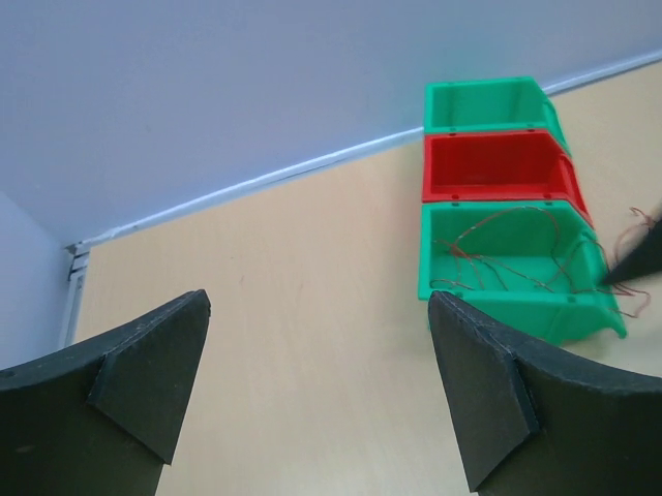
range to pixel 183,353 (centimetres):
12.6
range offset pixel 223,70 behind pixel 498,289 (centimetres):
7.4
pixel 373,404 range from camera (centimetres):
37.8
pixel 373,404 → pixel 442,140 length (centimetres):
31.4
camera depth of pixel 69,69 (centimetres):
45.5
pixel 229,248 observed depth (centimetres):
54.2
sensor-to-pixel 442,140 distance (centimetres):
48.8
